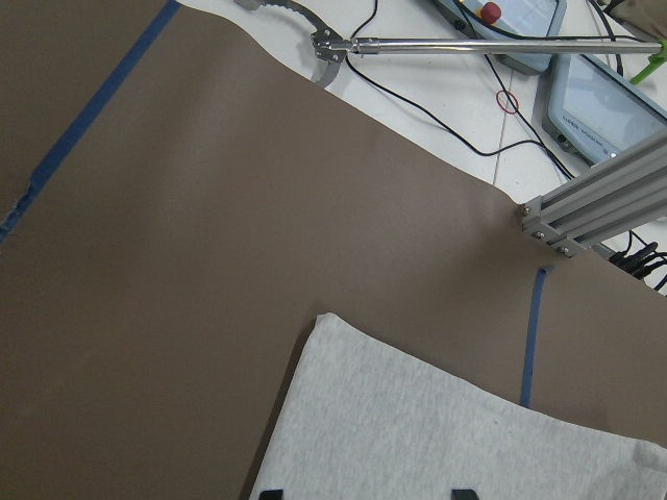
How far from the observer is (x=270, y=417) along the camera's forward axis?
12.35 inches

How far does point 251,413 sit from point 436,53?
53.4 centimetres

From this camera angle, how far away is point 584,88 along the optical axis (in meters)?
0.776

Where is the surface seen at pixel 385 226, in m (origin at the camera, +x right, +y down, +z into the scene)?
(0.043, -0.022, 0.408)

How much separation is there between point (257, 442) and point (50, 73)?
0.284 metres

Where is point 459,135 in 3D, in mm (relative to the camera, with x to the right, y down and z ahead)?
(168, -157, 650)

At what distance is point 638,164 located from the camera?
0.371 metres

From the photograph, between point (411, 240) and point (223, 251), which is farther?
point (411, 240)

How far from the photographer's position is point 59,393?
0.269m

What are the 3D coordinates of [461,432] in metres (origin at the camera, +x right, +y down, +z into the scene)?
(0.097, 0.137, 0.368)

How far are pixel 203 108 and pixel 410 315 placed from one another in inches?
8.96

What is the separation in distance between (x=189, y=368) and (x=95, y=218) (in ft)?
0.372

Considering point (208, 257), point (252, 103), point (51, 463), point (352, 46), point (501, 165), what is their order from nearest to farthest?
point (51, 463), point (208, 257), point (252, 103), point (352, 46), point (501, 165)

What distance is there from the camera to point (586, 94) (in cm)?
77.3

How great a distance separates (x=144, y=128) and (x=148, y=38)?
82 millimetres

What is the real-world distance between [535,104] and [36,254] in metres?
0.712

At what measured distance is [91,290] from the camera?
0.294 metres

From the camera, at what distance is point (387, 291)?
1.266 feet

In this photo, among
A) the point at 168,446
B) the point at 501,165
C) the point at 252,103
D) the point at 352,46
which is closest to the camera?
the point at 168,446

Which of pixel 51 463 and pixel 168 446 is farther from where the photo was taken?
pixel 168 446

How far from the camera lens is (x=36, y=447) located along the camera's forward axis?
0.840ft

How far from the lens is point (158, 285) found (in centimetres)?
31.3

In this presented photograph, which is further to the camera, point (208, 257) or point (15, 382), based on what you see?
point (208, 257)
